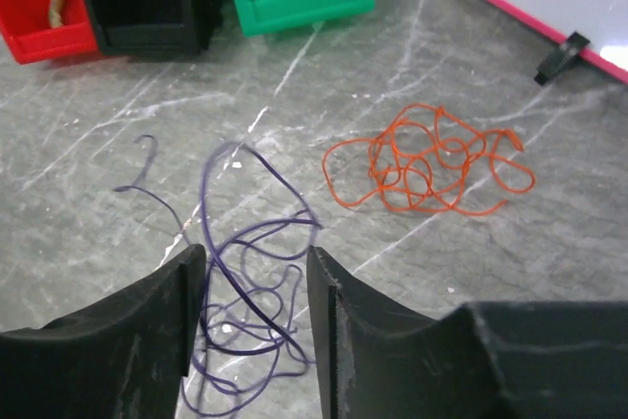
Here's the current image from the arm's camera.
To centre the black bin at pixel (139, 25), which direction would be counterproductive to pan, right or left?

right

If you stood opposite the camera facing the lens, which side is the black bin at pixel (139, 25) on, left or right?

right

